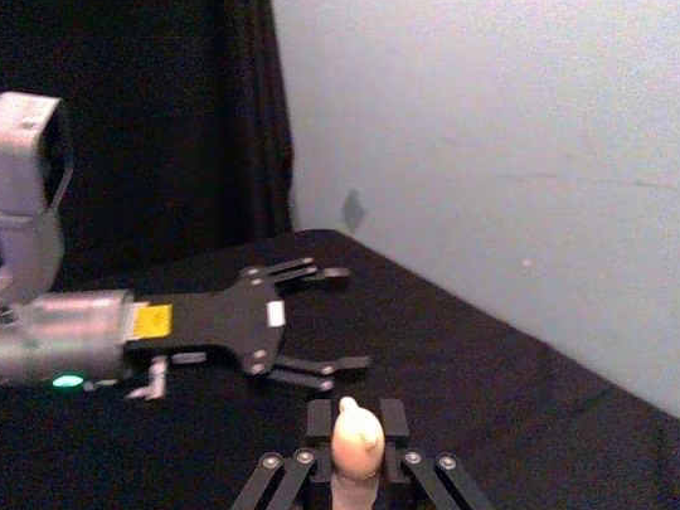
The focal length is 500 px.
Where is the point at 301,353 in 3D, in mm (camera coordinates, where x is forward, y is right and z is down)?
(510, -40, 101)

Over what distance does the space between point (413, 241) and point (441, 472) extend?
545 millimetres

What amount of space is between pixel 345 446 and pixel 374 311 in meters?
0.439

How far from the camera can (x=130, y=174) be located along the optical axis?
84.6 cm

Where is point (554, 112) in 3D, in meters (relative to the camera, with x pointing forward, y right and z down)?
(0.434, 0.187, -0.124)

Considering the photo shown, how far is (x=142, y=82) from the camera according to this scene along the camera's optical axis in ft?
2.667

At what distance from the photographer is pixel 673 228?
37.3 centimetres

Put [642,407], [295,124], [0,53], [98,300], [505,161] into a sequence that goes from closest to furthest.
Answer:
[98,300]
[642,407]
[505,161]
[0,53]
[295,124]

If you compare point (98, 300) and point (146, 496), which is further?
point (146, 496)

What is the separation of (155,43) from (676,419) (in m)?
0.851

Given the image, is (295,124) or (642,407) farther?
(295,124)

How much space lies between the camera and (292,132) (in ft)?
2.945

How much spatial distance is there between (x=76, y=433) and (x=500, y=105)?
485 mm

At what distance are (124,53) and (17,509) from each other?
2.243 feet

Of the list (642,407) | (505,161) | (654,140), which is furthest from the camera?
(505,161)

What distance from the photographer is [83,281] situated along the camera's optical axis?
0.857m

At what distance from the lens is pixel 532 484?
343mm

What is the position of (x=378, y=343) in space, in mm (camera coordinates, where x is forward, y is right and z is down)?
(518, 40, 92)

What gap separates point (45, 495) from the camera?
0.348 meters

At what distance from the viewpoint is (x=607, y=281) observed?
16.96 inches

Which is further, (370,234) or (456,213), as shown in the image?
(370,234)

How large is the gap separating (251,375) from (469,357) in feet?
0.882

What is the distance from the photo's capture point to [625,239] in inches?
16.03
